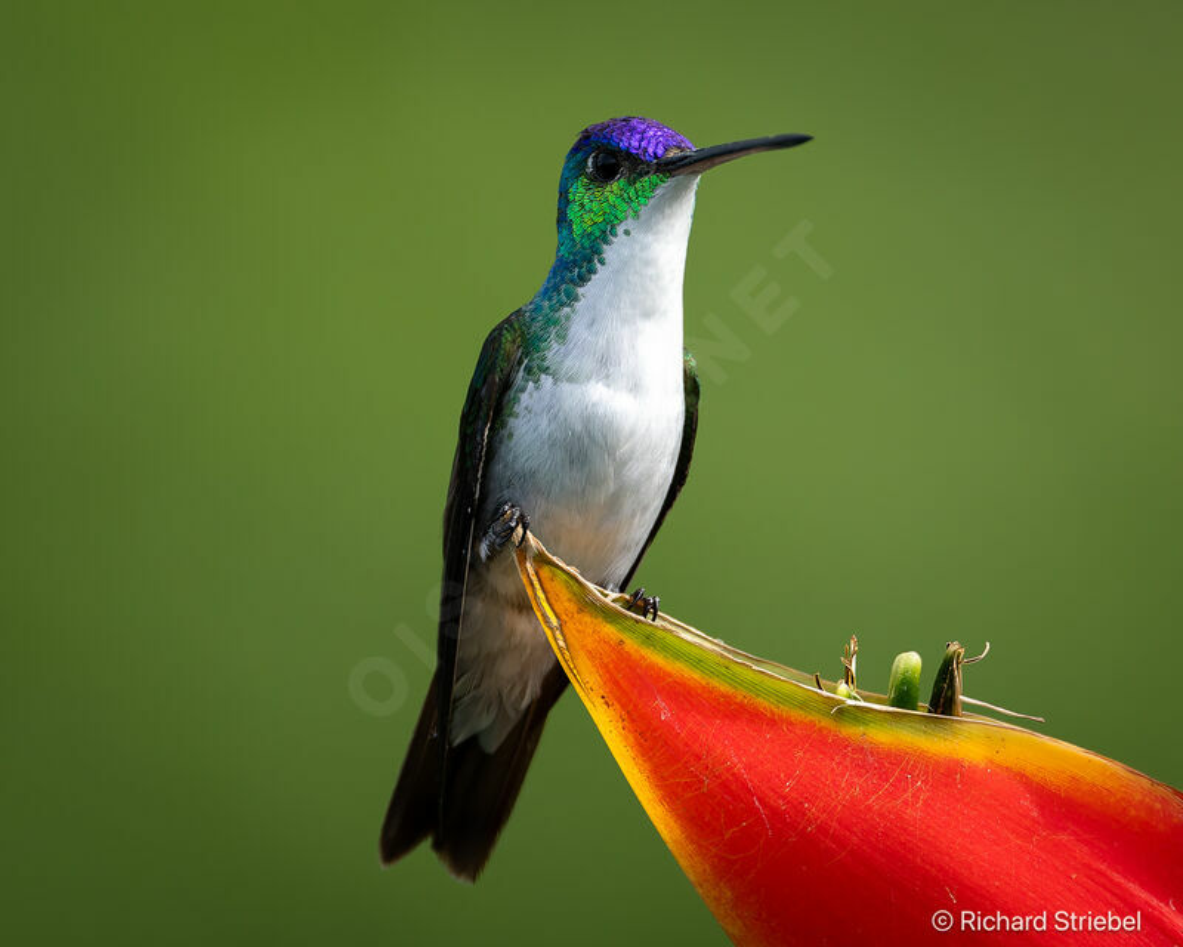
Tell me how far into the scene the hummingbird sits, measured from the camera. Measure in centimetres. A rough figure will do. Digits only. -> 17
Not the length, the width: how wide is the hummingbird in centimetres? A rough figure will do. Digits only. -> 2
